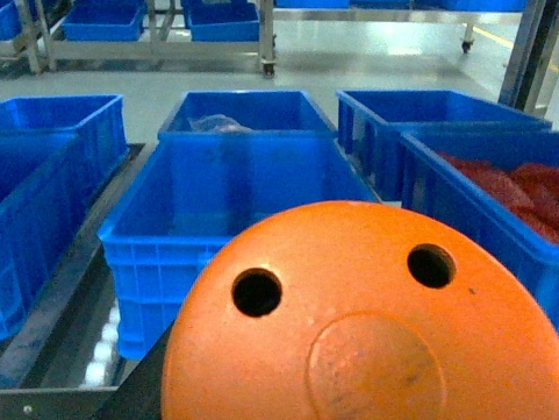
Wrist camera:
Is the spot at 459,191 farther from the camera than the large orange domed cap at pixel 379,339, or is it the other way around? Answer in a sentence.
It's the spot at 459,191.

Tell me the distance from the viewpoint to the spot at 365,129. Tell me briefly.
42.0 inches from the camera.

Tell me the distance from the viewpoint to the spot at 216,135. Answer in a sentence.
The camera is 34.6 inches from the spot at 216,135.

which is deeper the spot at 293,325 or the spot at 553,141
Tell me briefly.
The spot at 553,141.

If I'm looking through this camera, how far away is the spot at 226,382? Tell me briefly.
Close to 2.8 inches.

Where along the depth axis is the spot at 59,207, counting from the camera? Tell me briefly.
Roughly 30.5 inches.

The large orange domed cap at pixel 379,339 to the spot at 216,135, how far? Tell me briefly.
approx 32.9 inches

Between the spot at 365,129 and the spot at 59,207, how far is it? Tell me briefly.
Estimated: 26.1 inches.

